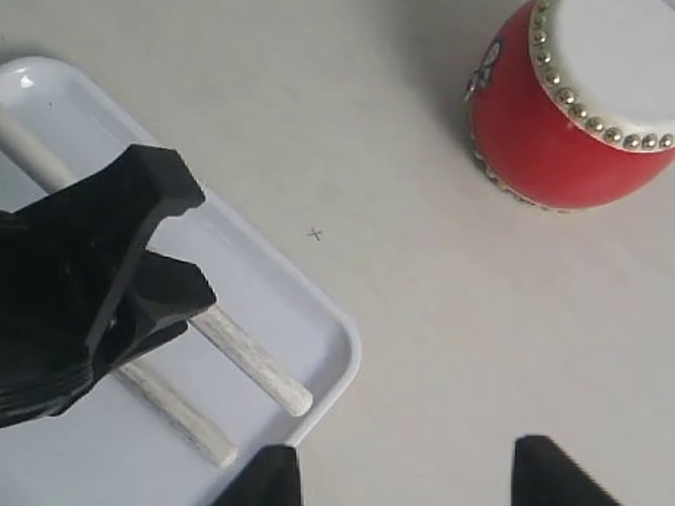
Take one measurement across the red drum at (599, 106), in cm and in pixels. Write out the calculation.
Real size ≈ 13.0 cm
Edge pixels: (501, 31), (670, 160)
Size in pixels = √((670 - 501)² + (160 - 31)²) = 213 px
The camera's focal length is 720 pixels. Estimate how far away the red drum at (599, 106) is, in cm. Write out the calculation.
Depth = focal length · real size / size in pixels = 720 · 13.0 / 213 = 43.9 cm
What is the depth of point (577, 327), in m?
0.482
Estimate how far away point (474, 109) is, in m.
0.471
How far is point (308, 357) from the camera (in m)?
0.417
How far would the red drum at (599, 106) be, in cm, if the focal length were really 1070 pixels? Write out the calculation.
Depth = focal length · real size / size in pixels = 1070 · 13.0 / 213 = 65.3 cm
